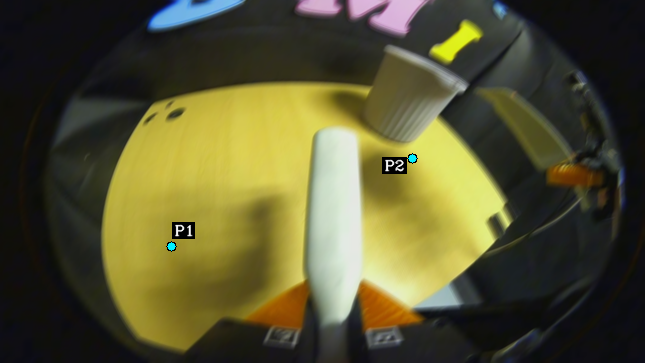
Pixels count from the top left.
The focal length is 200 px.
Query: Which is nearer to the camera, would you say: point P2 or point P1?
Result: point P1
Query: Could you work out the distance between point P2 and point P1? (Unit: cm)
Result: 49
